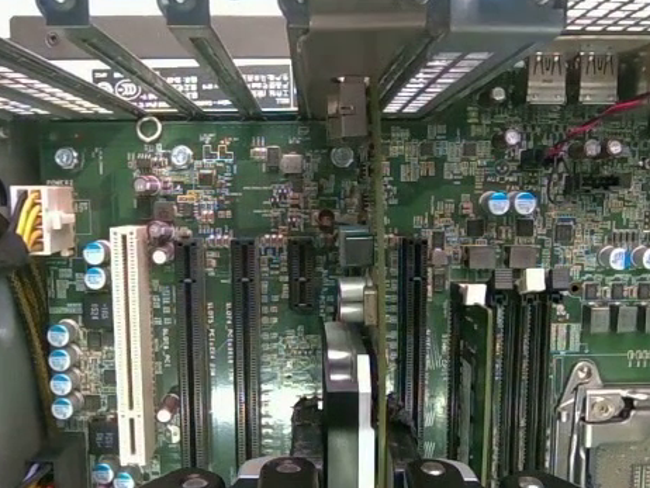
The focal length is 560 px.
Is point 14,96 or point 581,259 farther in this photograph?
point 581,259

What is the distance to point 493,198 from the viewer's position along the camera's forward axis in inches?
7.88

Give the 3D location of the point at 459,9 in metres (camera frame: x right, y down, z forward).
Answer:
(0.023, -0.040, 0.094)

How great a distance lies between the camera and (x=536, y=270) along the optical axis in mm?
191

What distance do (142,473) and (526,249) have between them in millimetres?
167

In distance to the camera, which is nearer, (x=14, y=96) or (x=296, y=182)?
(x=14, y=96)

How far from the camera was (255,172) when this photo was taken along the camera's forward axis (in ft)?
0.665

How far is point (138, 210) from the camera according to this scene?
0.202 m

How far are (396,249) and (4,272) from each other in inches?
5.01

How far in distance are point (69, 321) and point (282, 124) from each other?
107 millimetres

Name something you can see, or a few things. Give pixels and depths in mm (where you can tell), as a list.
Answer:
- motherboard (282, 331): 207 mm
- gpu (351, 374)

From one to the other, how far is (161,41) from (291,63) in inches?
1.24

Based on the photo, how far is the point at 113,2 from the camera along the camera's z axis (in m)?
0.092

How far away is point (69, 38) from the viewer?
10.0 cm

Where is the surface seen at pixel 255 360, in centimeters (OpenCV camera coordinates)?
(-2.6, 4.4, 20.8)

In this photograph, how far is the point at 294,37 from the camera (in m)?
0.103

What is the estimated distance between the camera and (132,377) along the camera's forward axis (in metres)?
0.196
